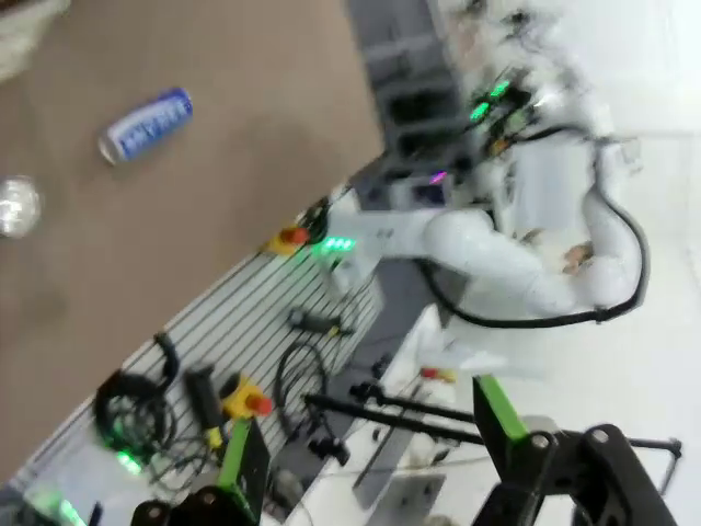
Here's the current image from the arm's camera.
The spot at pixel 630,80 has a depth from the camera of 2.9 m.
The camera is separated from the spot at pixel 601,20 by 2.7 m.
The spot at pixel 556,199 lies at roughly 2.4 m from the camera.
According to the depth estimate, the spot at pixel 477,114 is 2.2 m from the camera.
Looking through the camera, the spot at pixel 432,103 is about 2.6 m away.
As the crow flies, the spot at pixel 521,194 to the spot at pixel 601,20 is 2.3 m.
